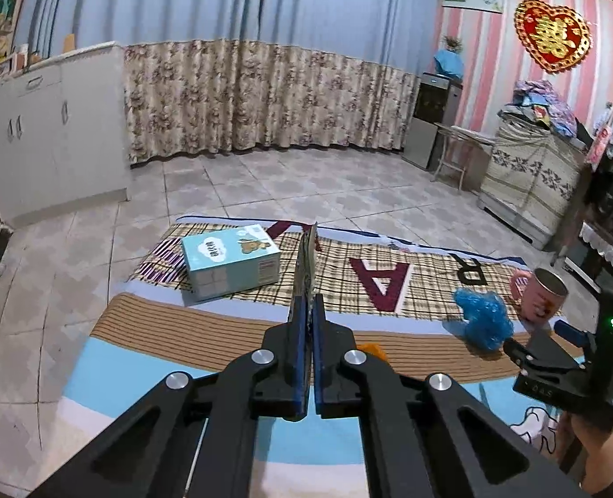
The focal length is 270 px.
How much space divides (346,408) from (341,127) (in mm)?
2749

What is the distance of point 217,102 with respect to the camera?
180.2 centimetres

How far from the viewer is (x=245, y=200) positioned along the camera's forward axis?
1.51m

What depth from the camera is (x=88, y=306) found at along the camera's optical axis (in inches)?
29.55

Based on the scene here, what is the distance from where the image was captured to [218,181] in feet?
5.55

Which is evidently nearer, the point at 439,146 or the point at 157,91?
the point at 157,91

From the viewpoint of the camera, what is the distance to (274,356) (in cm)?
7.9

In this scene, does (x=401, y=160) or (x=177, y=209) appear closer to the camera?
(x=177, y=209)

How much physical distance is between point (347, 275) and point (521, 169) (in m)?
2.08

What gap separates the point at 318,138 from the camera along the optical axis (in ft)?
8.12

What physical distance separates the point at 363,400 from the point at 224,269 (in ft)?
0.81

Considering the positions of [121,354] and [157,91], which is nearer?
[121,354]

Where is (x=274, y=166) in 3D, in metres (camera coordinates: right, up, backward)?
(-0.246, 0.624, -2.006)

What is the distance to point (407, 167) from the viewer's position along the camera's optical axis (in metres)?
2.56

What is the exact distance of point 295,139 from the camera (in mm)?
2379

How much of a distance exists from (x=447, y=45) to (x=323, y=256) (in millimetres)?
3053

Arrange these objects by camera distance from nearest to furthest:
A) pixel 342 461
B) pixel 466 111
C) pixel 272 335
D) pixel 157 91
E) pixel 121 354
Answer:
pixel 272 335
pixel 342 461
pixel 121 354
pixel 157 91
pixel 466 111

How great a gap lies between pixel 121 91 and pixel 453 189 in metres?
2.76

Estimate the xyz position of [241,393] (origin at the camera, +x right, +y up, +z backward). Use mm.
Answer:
(-17, -38, -63)

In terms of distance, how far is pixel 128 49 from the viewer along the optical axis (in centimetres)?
119.2

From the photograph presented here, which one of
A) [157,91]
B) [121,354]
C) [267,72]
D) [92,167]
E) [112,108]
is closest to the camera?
[121,354]

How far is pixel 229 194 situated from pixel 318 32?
5.339 ft

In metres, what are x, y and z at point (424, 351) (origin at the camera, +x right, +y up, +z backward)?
(0.134, -0.119, -0.276)
